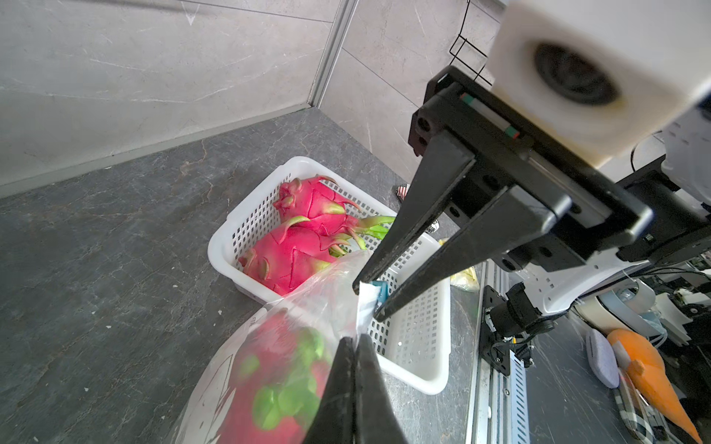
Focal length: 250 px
How much farther the spot at pixel 80,242 is than the spot at pixel 353,385 from the camera: 25.8 cm.
The straight-line distance between the spot at pixel 353,385 and the spot at pixel 432,312 is 39.0 cm.
Measured from the camera, the farther of the spot at pixel 520,232 and the spot at pixel 70,394 is the spot at pixel 70,394.
The spot at pixel 173,338 and the spot at pixel 80,242 are 17.6 cm apart.
The distance of the spot at pixel 70,394 from the spot at pixel 352,19 is about 90.5 cm.
Out of the spot at pixel 173,338 and the spot at pixel 432,312, the one further from the camera is the spot at pixel 432,312.
